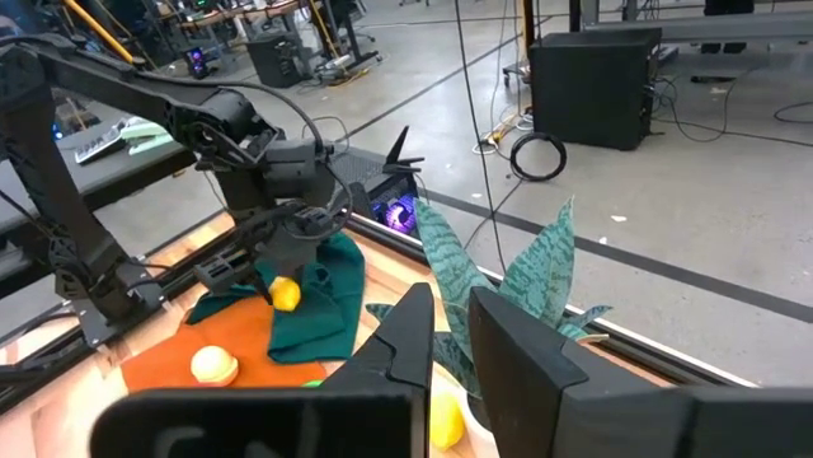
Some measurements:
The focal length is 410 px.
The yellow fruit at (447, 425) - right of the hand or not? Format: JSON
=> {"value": true}
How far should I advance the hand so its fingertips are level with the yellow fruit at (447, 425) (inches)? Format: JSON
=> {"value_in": 8}
